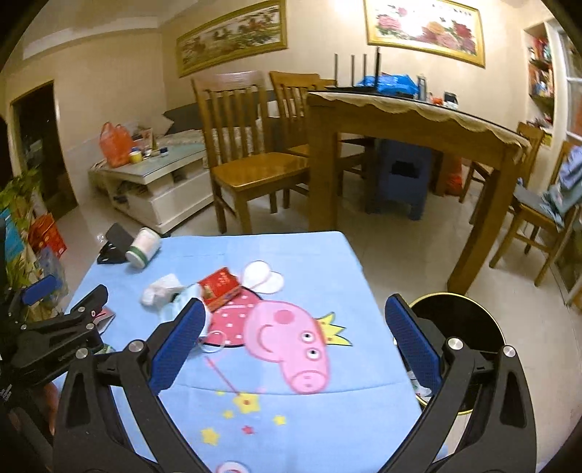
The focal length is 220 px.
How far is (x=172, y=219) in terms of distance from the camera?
135.3cm

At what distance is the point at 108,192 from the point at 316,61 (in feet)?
8.387

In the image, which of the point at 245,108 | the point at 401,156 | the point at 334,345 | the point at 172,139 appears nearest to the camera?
the point at 334,345

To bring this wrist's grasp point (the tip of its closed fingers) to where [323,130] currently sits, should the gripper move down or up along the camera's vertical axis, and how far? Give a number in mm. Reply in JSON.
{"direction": "up", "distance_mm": 421}

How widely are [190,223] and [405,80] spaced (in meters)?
1.720

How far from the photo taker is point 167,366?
0.065m

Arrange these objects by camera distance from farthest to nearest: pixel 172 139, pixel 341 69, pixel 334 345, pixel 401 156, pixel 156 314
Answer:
1. pixel 172 139
2. pixel 341 69
3. pixel 401 156
4. pixel 156 314
5. pixel 334 345

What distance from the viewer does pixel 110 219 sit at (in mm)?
1614

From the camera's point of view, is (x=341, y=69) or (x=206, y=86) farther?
(x=341, y=69)

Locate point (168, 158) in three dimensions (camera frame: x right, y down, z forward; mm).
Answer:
(-866, -524, 1315)

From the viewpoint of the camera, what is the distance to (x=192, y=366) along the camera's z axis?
0.243 metres

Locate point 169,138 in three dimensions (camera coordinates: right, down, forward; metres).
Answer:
(-1.639, -1.249, 2.423)

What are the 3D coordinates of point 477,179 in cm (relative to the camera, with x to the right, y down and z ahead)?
(163.6, -48.5, 144.4)

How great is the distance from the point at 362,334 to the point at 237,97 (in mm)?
1234

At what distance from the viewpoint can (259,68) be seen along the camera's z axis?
2.106 meters

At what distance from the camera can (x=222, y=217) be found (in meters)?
1.283

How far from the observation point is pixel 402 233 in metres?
1.299

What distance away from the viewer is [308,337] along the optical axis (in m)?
0.289

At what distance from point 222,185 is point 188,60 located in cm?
306.1

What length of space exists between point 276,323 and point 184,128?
3.319m

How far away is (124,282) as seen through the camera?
1.221 feet

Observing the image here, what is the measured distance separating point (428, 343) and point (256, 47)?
297.4 centimetres

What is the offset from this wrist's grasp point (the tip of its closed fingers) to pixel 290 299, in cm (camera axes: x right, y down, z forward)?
(-0.7, 6.8, 21.9)

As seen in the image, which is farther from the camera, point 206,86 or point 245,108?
point 245,108

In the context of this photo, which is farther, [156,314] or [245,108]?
[245,108]

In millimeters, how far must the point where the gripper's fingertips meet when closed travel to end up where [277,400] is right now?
178

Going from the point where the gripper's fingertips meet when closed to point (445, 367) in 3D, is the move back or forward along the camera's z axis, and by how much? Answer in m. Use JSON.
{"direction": "back", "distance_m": 0.075}
